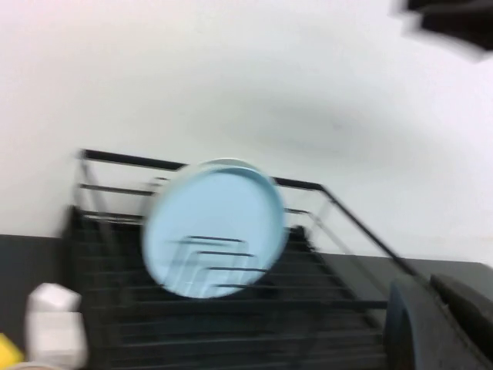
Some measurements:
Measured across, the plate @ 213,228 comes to 20.0 centimetres.
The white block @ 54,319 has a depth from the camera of 48.9 centimetres.
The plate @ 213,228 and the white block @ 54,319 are 22.5 centimetres apart.
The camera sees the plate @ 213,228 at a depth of 62.8 centimetres.
